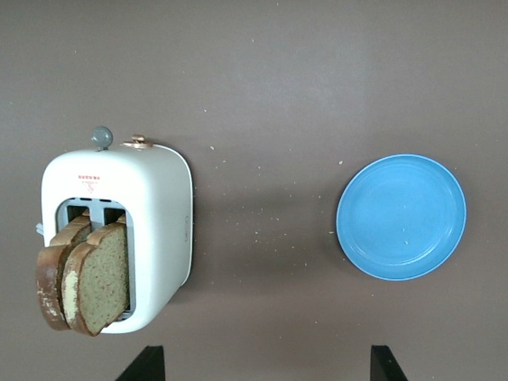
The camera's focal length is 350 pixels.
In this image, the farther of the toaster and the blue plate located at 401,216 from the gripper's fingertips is the blue plate.
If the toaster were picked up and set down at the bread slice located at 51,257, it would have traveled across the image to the left.
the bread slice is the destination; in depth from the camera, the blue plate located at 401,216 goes closer
